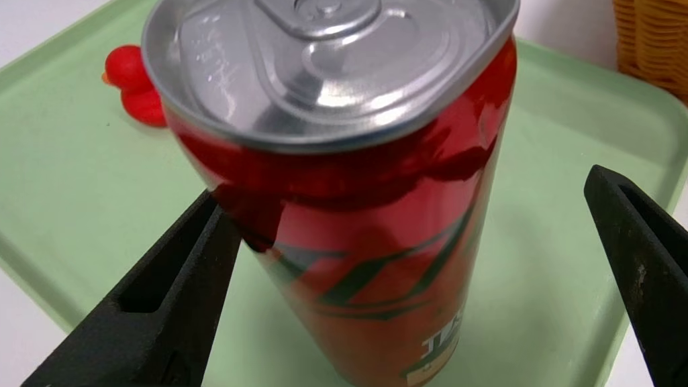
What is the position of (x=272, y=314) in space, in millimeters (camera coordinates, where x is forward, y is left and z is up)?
(193, 31, -53)

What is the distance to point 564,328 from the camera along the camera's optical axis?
0.564 feet

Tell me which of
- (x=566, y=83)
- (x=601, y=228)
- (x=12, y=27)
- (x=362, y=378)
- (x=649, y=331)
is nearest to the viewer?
(x=649, y=331)

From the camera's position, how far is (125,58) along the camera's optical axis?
9.58 inches

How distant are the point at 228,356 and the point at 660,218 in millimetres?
164

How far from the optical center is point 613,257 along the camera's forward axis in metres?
0.099

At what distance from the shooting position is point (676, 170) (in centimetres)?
20.2

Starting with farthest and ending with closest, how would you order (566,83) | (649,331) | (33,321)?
(566,83) > (33,321) > (649,331)

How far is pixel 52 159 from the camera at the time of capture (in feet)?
0.867

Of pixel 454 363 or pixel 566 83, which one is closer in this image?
pixel 454 363

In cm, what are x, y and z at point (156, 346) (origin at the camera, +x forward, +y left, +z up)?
(7.0, 2.9, -2.4)

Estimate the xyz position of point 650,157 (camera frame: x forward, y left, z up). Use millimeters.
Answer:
(213, -159, 19)

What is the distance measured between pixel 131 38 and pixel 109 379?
0.317 m

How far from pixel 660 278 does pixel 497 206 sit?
13.0 cm

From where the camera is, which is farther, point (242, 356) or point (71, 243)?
point (71, 243)

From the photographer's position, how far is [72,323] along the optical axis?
202 millimetres

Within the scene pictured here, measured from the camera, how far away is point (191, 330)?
0.083 meters

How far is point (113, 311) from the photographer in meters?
0.076

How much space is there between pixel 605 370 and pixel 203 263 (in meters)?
0.153

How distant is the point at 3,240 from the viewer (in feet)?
0.772

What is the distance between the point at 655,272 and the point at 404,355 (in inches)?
2.72

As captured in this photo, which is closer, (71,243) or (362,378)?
(362,378)

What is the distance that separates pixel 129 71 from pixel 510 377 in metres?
0.239
